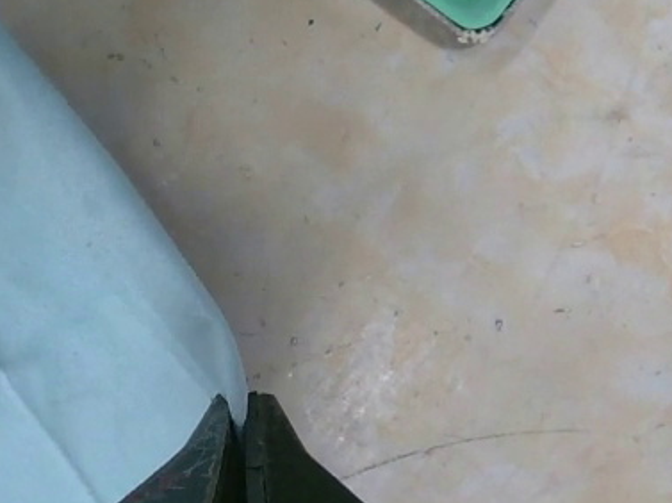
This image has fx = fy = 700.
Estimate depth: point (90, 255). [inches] 6.3 inches.
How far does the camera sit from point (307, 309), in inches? 7.0 inches.
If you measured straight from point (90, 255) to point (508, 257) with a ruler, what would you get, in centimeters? 10.6 centimeters.
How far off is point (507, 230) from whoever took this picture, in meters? 0.186 meters.
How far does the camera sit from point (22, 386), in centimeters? 16.5 centimeters.
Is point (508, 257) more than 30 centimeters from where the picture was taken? Nope.
